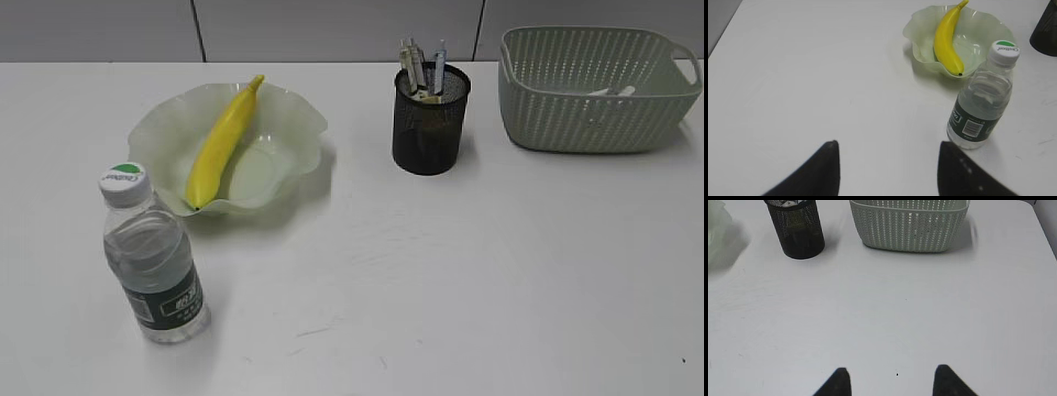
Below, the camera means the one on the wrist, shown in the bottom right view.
sideways offset the basket at (909,224) vs gripper
A rough figure will do. Tell me briefly.
About 4 centimetres to the right.
Along the gripper's pointing direction, would the basket at (909,224) lie beyond a 27 centimetres advance? True or false?
true
